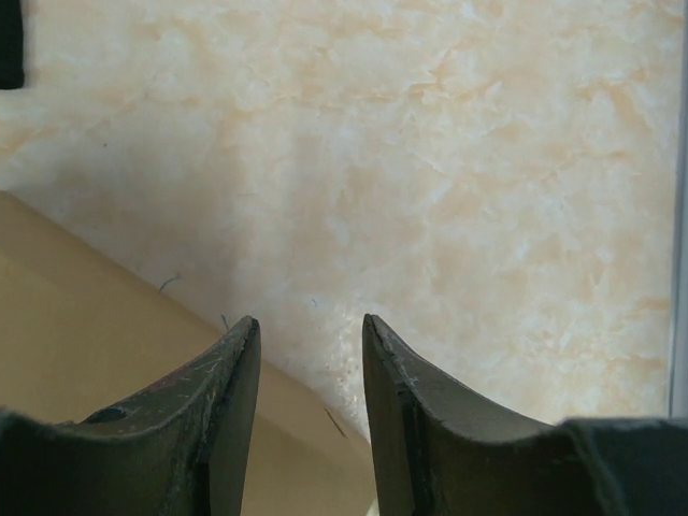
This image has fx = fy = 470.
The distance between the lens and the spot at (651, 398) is 0.40 m.
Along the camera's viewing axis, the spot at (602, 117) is 0.40 m out.
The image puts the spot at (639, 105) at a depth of 0.41 m.
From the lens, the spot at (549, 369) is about 0.39 m away.
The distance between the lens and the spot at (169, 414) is 0.07 m.
